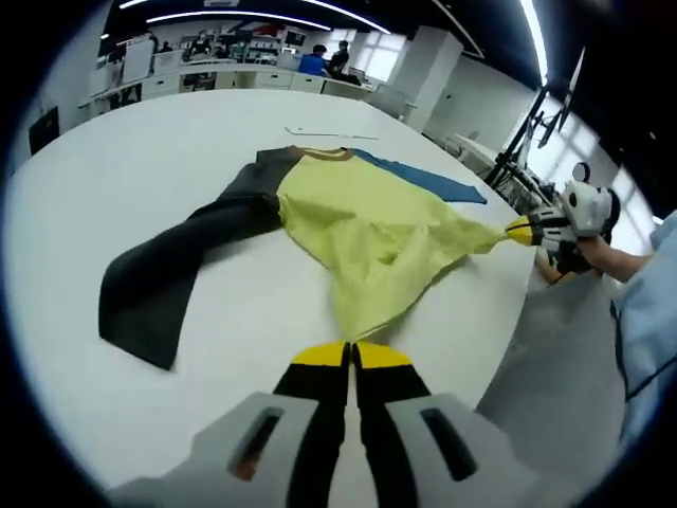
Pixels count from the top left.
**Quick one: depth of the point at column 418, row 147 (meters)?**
Approximately 0.690 m.

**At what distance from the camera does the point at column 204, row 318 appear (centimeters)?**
Approximately 15.8 cm.

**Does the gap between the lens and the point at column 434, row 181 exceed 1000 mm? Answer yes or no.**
No.

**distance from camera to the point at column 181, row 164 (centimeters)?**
Approximately 26.8 cm.

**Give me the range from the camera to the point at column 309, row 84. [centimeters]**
Approximately 191.5 cm.

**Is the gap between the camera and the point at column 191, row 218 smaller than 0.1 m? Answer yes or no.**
No.

